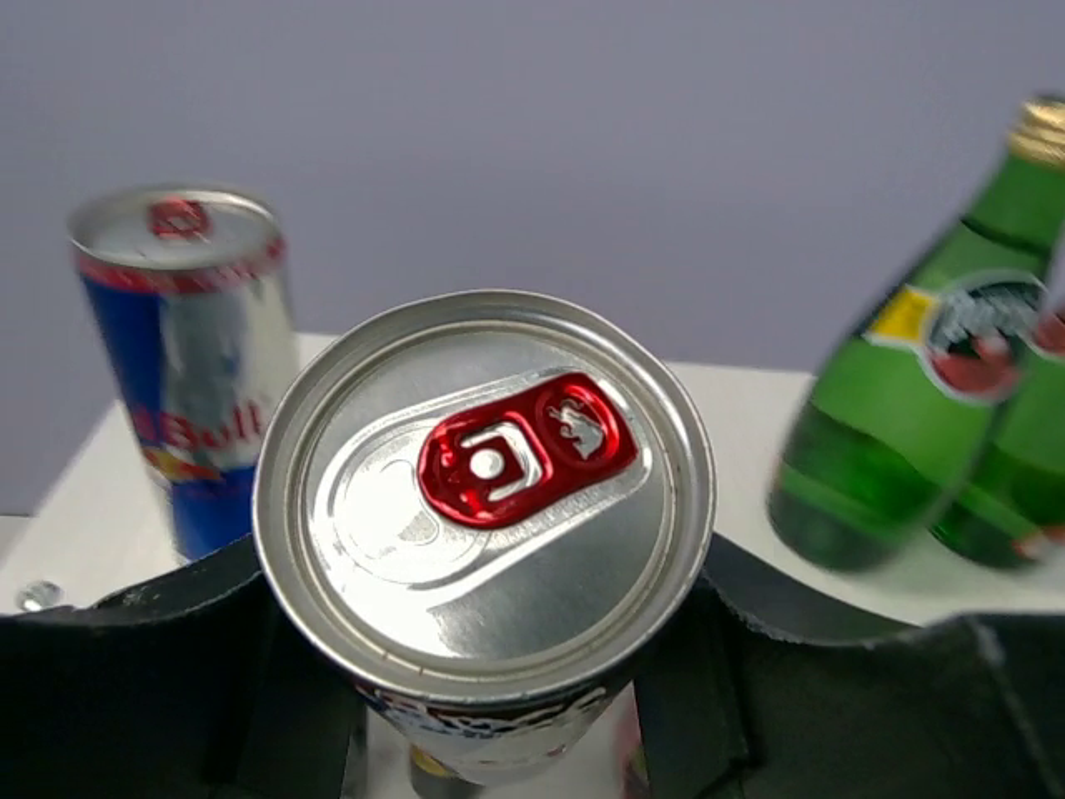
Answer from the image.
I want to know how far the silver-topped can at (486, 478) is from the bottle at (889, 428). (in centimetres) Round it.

20 cm.

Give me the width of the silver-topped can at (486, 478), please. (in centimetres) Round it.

6 cm.

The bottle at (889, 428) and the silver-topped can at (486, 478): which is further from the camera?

The bottle.

